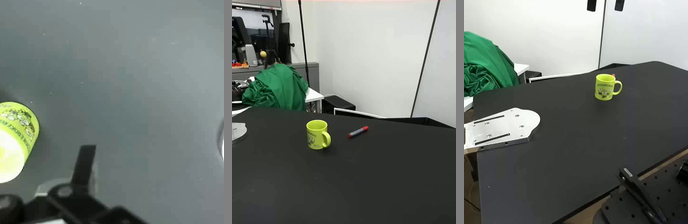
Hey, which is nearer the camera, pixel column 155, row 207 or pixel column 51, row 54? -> pixel column 51, row 54
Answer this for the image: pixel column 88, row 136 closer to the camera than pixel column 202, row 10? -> no
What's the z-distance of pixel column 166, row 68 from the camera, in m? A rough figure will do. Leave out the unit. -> 0.51
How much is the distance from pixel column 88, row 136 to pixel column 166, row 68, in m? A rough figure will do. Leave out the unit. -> 0.17
